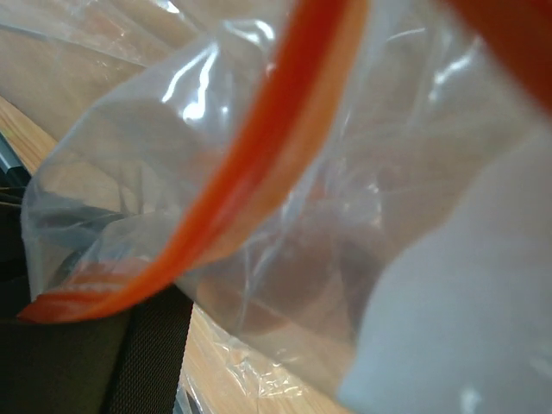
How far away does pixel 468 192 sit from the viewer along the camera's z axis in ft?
0.47

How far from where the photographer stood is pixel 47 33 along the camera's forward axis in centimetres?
22.4

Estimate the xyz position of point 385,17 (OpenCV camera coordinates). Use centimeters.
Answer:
(4.8, -8.0, 14.0)

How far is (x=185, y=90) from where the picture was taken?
0.19 m

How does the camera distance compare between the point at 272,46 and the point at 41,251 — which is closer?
the point at 41,251

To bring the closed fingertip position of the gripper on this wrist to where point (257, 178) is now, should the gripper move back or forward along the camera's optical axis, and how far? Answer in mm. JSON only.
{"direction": "forward", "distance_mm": 34}

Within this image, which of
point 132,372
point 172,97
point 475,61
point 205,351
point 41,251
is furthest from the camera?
point 205,351

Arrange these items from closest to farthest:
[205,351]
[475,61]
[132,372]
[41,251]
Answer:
1. [132,372]
2. [41,251]
3. [475,61]
4. [205,351]

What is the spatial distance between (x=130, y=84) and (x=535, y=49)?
203 mm

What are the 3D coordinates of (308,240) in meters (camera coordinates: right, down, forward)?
(0.020, 0.019, 0.181)

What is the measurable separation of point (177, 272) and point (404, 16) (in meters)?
0.14

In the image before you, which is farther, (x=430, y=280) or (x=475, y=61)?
(x=430, y=280)

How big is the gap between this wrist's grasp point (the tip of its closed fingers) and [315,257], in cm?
4.1

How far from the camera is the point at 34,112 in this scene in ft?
0.82

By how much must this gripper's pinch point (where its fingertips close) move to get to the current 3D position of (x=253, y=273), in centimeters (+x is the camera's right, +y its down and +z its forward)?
(-1.0, 1.9, 4.3)

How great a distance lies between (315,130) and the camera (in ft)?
0.54

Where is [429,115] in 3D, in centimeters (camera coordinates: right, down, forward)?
(6.9, -3.9, 14.5)

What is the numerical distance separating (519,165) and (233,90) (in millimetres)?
138

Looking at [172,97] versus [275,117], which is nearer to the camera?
[275,117]

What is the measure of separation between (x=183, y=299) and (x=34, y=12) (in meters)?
0.23

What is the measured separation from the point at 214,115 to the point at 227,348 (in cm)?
15.3

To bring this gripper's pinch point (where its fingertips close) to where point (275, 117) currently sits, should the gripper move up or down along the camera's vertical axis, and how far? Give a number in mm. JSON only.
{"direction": "up", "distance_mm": 65}

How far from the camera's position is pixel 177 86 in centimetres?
19.2

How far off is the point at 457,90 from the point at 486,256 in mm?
73

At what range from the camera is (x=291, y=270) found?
0.19 metres

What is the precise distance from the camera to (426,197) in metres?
0.15

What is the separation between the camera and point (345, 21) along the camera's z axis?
5.74 inches
